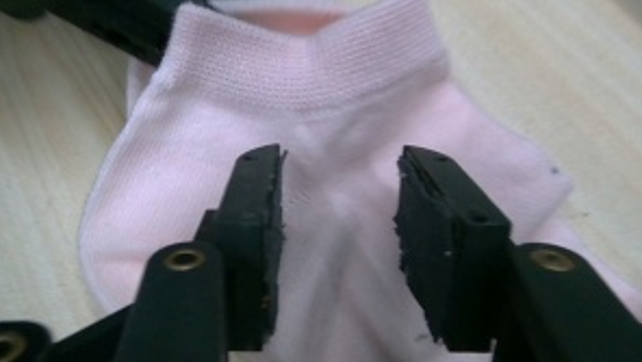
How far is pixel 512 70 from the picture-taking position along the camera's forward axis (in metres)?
0.134

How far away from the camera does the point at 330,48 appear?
0.301ft

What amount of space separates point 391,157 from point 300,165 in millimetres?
20

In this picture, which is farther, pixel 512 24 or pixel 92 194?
pixel 512 24

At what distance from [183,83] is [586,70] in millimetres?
111

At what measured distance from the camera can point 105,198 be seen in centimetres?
9.6

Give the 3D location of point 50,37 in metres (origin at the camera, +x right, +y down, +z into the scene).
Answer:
(-0.081, -0.043, 0.135)

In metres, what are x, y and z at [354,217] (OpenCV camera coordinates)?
(0.007, 0.008, 0.099)

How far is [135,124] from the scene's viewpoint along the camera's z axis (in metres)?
0.093

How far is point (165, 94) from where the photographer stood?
3.59 inches

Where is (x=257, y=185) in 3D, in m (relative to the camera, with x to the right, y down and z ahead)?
(-0.011, 0.001, 0.078)

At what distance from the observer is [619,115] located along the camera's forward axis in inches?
5.14

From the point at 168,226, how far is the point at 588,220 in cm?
10.3

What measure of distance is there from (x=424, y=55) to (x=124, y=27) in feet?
0.210

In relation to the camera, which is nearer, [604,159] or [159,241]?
[159,241]

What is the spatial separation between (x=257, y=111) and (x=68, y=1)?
47 mm

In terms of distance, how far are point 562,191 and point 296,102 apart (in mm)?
71

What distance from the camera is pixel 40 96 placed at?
130mm

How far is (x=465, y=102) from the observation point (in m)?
0.108

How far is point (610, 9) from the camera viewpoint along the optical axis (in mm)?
140
